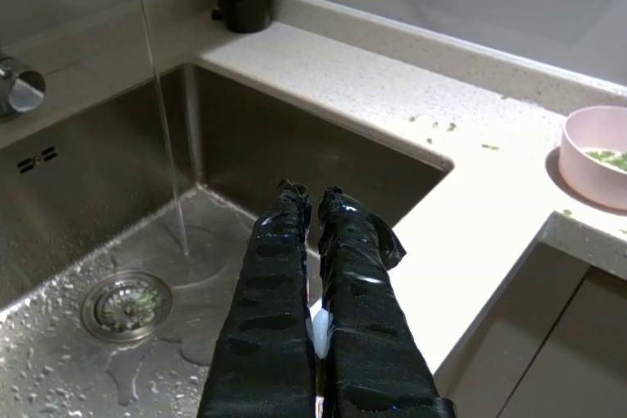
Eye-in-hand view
Question: What camera-frame translation would place the round drain at (x=127, y=303) exactly where the bowl at (x=616, y=128) is (left/right, up/down, forward/back)?
Answer: 530 mm right; 192 mm up; 158 mm back.

Question: To get the faucet to the horizontal middle of the wrist-camera image, which way does it need to be moved sideways?
Answer: Right.

Question: Is the round drain too wide for the fingers, given they open to 80 mm? Reply YES or NO.
Answer: YES.

Question: With respect to the picture, does the faucet head down or up to reach the round drain?
Answer: Down.

